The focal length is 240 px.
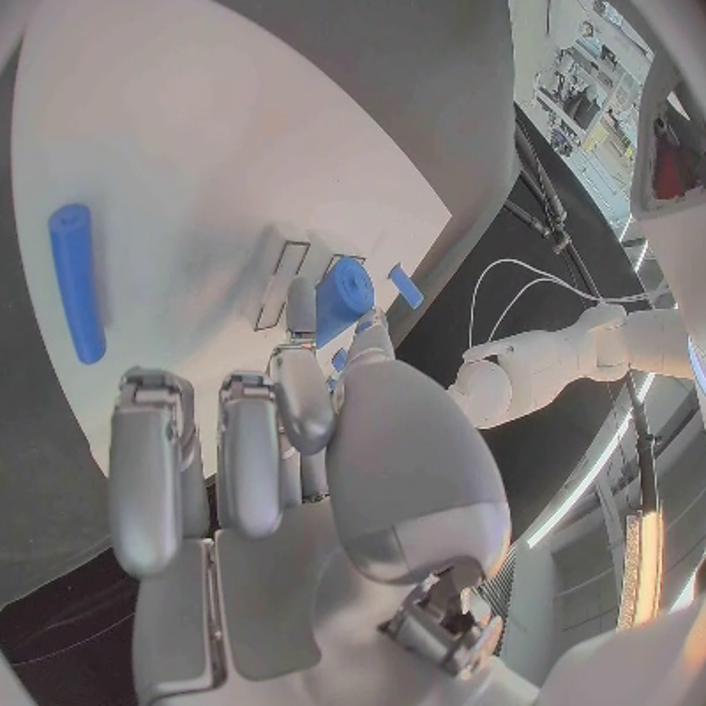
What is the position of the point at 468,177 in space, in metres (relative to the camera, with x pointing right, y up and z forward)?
(0.151, 0.181, 0.259)

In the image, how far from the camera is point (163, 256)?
7.8 cm

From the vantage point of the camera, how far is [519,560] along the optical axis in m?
1.400

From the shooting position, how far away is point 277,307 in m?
0.147

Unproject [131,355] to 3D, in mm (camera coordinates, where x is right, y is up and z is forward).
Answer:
(-113, 0, 90)

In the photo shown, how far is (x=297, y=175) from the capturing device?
0.104 metres

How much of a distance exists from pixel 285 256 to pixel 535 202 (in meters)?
0.780

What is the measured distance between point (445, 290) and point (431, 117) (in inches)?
22.67

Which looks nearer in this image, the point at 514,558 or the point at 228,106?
the point at 228,106

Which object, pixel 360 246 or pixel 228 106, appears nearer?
pixel 228 106

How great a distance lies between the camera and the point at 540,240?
542 mm

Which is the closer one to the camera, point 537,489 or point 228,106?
point 228,106

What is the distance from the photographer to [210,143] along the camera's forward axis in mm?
65

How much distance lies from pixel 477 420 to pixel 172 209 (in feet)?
1.248

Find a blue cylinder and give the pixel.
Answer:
(76,283)

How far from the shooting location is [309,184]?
0.370 ft

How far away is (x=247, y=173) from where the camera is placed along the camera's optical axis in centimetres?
8.5

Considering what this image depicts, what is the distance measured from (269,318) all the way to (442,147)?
0.187m

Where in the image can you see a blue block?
[345,299]
